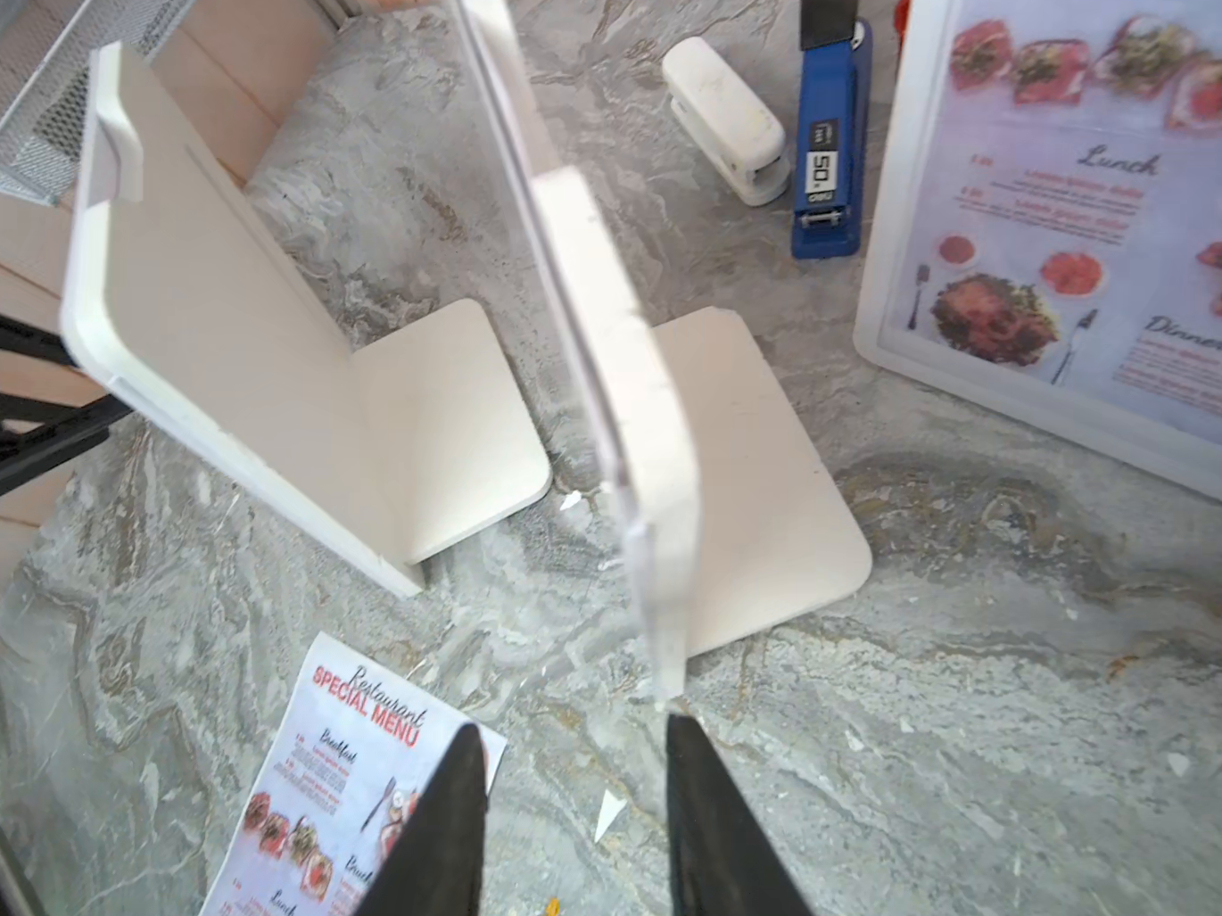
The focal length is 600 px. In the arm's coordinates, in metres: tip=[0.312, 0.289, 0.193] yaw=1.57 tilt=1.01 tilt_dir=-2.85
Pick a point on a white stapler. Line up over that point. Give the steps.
White stapler: at (720, 111)
Spot straight below the gripper: (773, 752)
Error right in the image ≈ 0.020 m (measured in the arm's xy plane; from this camera angle, the point appears left of the landing spot)
Error up in the image ≈ 0.291 m
Image right, in the arm's axes = (cos(yaw), sin(yaw)) = (cos(1.57), sin(1.57)) = (0.001, 1.000)
Image up, in the arm's axes = (-sin(yaw), cos(yaw)) = (-1.000, 0.001)
Move = error right × image right + error up × image up = 0.020 × (0.001, 1.000) + 0.291 × (-1.000, 0.001) = (-0.291, 0.020) m
Target = tip + move = (0.312, 0.289) + (-0.291, 0.020) = (0.021, 0.309) m
Distance to move = √((-0.291)² + 0.020²) = 0.292 m
Lined up before the move (within 0.02 m)? 0.292 ≥ 0.02, so no
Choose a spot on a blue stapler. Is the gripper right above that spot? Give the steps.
Blue stapler: at (833, 29)
Spot straight below the gripper: (773, 752)
Error right in the image ≈ 0.081 m
Error up in the image ≈ 0.297 m
Image right, in the arm's axes = (cos(yaw), sin(yaw)) = (cos(1.57), sin(1.57)) = (0.001, 1.000)
Image up, in the arm's axes = (-sin(yaw), cos(yaw)) = (-1.000, 0.001)
Move = error right × image right + error up × image up = 0.081 × (0.001, 1.000) + 0.297 × (-1.000, 0.001) = (-0.297, 0.081) m
Target = tip + move = (0.312, 0.289) + (-0.297, 0.081) = (0.015, 0.370) m
Distance to move = √((-0.297)² + 0.081²) = 0.308 m
Lined up (within 0.02 m)? 0.308 ≥ 0.02, so no
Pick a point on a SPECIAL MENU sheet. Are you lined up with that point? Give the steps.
SPECIAL MENU sheet: at (363, 736)
Spot straight below the gripper: (773, 752)
Error right in the image ≈ -0.213 m
Error up in the image ≈ 0.006 m
Image right, in the arm's axes = (cos(yaw), sin(yaw)) = (cos(1.57), sin(1.57)) = (0.001, 1.000)
Image up, in the arm's axes = (-sin(yaw), cos(yaw)) = (-1.000, 0.001)
Move = error right × image right + error up × image up = -0.213 × (0.001, 1.000) + 0.006 × (-1.000, 0.001) = (-0.006, -0.213) m
Target = tip + move = (0.312, 0.289) + (-0.006, -0.213) = (0.306, 0.076) m
Distance to move = √((-0.006)² + (-0.213)²) = 0.213 m
Lined up (within 0.02 m)? 0.213 ≥ 0.02, so no
